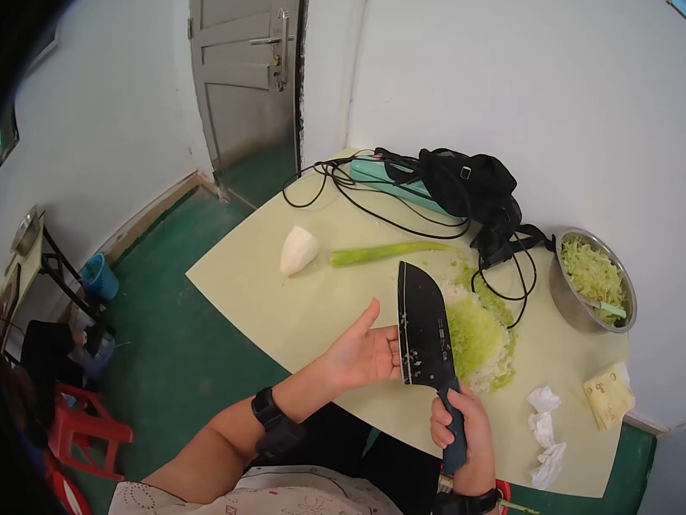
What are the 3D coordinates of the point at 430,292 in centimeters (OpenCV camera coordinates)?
(11.6, 4.7, 33.7)

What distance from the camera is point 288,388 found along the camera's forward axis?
0.976 ft

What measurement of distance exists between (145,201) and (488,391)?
87.35 inches

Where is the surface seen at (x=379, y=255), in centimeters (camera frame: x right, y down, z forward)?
(6.9, -0.5, 50.0)

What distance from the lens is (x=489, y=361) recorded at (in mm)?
345

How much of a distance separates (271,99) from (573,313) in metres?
1.077

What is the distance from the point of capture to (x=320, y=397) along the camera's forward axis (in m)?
0.292

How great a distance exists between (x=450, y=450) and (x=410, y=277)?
0.240 metres

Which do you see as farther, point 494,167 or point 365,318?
point 494,167

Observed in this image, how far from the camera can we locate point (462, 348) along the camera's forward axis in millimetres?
363

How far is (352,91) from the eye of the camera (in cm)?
64.2

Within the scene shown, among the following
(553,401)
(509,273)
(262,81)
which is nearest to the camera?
(553,401)

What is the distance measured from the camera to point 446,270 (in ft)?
1.612

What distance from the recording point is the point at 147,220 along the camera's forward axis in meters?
1.466

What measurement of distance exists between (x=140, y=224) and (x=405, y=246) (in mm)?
1866

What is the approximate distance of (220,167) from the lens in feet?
4.636

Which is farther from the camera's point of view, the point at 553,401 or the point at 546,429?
the point at 553,401

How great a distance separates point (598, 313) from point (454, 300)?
37.6 centimetres

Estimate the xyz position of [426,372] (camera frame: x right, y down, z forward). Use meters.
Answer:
(0.097, 0.139, 0.286)

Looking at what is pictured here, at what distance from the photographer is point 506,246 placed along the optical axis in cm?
49.4

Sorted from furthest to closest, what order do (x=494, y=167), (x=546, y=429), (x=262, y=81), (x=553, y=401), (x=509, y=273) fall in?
(x=262, y=81)
(x=509, y=273)
(x=494, y=167)
(x=553, y=401)
(x=546, y=429)

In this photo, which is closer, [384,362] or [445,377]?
[445,377]

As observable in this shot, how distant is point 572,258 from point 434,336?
44.3 centimetres
